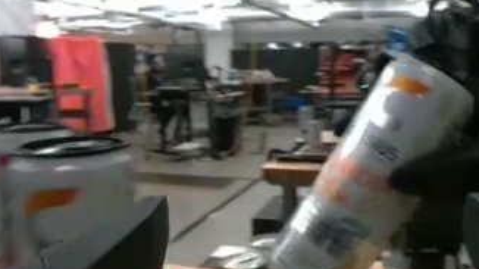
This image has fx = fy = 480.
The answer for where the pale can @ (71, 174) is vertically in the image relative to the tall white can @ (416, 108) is down.
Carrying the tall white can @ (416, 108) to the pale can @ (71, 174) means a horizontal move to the left in the frame.
